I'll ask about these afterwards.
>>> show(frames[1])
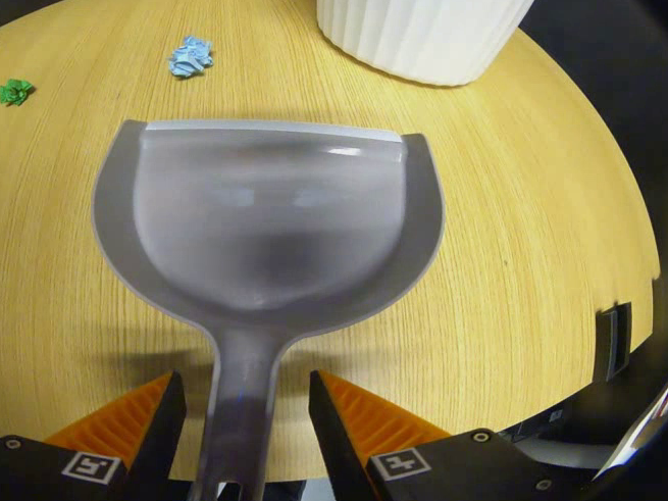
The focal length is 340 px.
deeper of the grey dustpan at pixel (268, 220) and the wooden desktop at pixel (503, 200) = wooden desktop
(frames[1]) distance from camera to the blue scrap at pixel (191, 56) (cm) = 21.5
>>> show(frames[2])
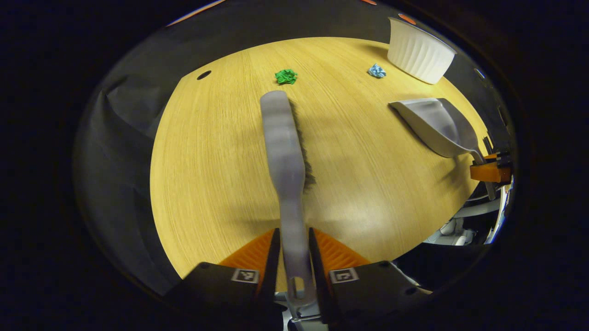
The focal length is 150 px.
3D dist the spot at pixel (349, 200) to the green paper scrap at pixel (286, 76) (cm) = 29.6
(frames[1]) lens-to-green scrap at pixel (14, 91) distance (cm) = 17.7
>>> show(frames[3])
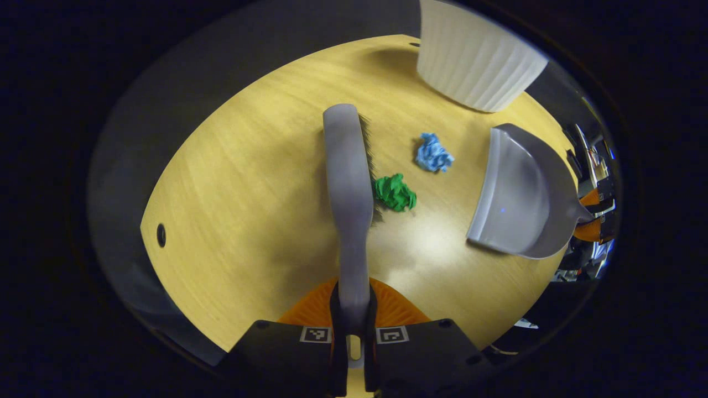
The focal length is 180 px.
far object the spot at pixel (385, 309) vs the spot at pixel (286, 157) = spot at pixel (286, 157)
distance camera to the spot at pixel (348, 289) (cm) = 10.2
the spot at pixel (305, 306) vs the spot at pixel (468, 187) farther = spot at pixel (468, 187)
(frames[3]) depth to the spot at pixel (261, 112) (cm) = 20.3
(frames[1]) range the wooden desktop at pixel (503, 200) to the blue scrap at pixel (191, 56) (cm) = 29.6
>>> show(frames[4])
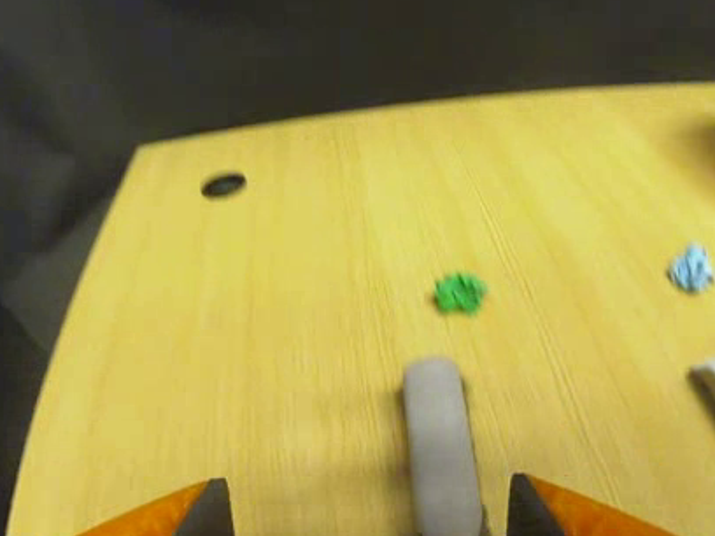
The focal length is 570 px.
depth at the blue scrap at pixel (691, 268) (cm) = 37.0
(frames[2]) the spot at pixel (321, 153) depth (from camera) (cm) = 20.9
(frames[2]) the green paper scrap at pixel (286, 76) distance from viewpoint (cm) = 25.8
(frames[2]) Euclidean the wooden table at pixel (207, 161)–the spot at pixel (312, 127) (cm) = 18.6
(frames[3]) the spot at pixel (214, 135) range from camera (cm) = 19.8
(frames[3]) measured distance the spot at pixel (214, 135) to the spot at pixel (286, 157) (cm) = 15.7
